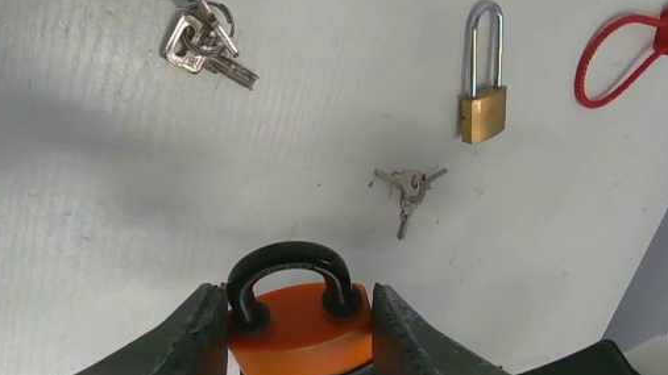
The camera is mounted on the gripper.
If an object at the centre and the brass padlock at pixel (481, 107) were listed from left to right, would the brass padlock at pixel (481, 107) be listed after or before the centre object?
Answer:
after
If a ripple spread out evenly in all directions from the camera, which object would it pass first, the brass padlock at pixel (481, 107) or the orange padlock at pixel (299, 338)?
Answer:
the orange padlock
Suppose a light puff of air blows the orange padlock at pixel (299, 338) slightly toward the camera's right. Do the orange padlock at pixel (299, 338) and the brass padlock at pixel (481, 107) end up further apart or closer together?
Answer:
closer together
If the small silver key at pixel (411, 180) were shoved sideways into the orange padlock at pixel (299, 338), which side of the small silver key at pixel (411, 180) would take the hit, right or left, as the camera sees it?
Answer:
left
Of the orange padlock at pixel (299, 338) and the small silver key at pixel (411, 180), is the small silver key at pixel (411, 180) the one that isn't nearer the camera?
Answer:
yes
Plotting raw top-origin pixel (x, y) centers on a standard y-up chart, which point sits nearer the chart's top, the orange padlock at pixel (299, 338) or the brass padlock at pixel (481, 107)?
Answer:
the orange padlock
